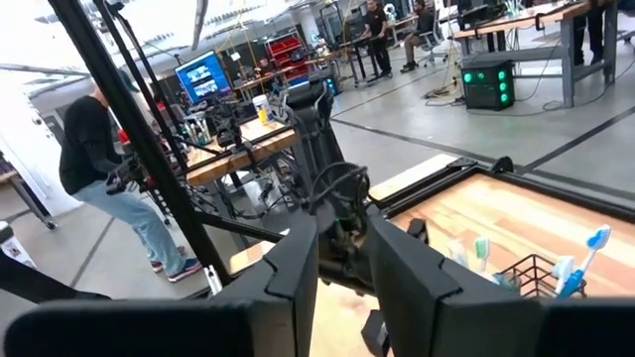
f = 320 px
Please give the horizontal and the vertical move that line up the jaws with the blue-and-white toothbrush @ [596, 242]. Right: 32.1 cm; down: 15.1 cm.
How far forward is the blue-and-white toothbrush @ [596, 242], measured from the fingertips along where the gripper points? 23.0 cm.
